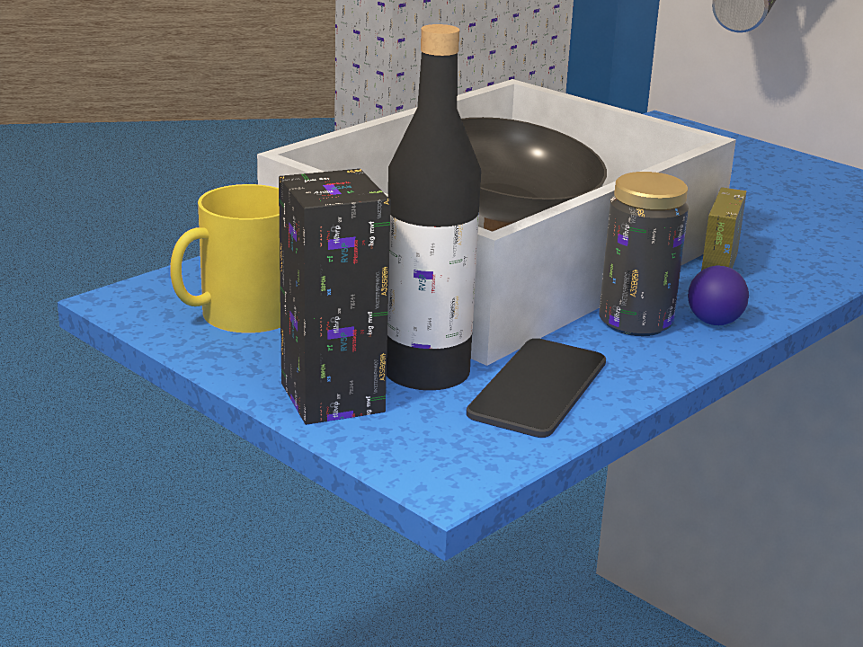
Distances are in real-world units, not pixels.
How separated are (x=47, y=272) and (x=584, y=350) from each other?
2.34 meters

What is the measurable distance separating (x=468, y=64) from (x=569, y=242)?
146.4cm

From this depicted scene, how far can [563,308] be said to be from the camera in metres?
1.26

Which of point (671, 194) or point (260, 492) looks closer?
point (671, 194)

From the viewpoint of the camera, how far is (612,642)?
6.928ft

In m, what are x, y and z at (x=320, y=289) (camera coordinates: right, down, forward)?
(-0.086, -0.026, 1.039)

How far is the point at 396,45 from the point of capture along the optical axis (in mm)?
2467

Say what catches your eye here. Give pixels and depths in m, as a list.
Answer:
- bottle (433, 229): 1.083 m
- phone (537, 387): 1.142 m

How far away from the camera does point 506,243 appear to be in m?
1.15

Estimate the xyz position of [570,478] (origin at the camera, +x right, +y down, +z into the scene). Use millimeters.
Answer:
(110, 123, 1067)

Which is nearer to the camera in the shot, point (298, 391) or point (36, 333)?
point (298, 391)

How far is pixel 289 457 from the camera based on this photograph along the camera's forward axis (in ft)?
3.54

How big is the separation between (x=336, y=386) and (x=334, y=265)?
107 millimetres

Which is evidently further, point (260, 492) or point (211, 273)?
point (260, 492)

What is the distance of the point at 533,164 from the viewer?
1459mm

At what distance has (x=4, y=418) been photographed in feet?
8.72

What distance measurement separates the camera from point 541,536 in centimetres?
236.2

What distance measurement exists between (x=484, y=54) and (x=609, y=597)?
1.09 m
